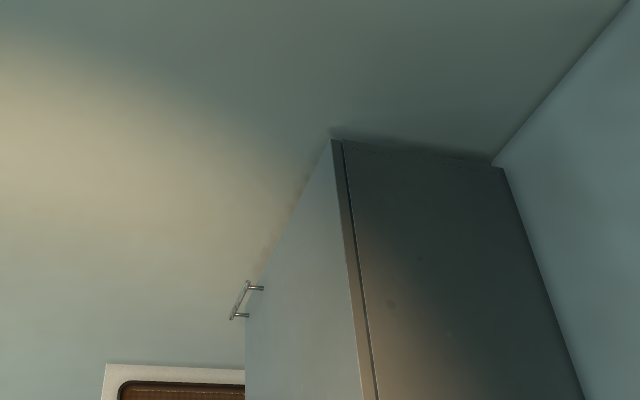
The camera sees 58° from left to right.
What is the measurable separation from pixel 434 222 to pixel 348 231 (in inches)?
5.95

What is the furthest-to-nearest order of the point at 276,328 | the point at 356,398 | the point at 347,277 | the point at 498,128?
the point at 276,328 → the point at 498,128 → the point at 347,277 → the point at 356,398

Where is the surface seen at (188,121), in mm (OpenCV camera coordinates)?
(-211, -126, 929)

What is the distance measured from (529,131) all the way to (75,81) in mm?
727

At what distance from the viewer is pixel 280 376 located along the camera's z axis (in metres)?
1.013

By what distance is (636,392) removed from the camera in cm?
71.6

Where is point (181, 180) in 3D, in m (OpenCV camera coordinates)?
(-0.249, -0.035, 1.044)

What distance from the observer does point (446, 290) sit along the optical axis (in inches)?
32.30

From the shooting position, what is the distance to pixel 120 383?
5.354 feet

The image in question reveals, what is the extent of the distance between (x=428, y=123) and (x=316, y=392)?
0.470 meters

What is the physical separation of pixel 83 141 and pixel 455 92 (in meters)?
0.607

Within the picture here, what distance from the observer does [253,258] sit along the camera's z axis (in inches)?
50.21

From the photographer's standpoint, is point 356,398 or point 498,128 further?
point 498,128

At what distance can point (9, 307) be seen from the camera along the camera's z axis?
1.360 m

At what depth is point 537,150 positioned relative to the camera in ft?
3.137

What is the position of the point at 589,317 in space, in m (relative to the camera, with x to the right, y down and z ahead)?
(0.373, 0.163, 0.803)

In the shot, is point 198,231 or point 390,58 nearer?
point 390,58

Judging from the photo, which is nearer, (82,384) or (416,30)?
(416,30)

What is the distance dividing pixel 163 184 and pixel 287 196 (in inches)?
9.04

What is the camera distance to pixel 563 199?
88.3 centimetres

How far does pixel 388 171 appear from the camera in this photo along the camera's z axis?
92.9 cm

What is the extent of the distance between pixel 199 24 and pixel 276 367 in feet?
1.982

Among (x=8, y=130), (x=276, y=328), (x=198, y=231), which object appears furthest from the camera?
(x=198, y=231)
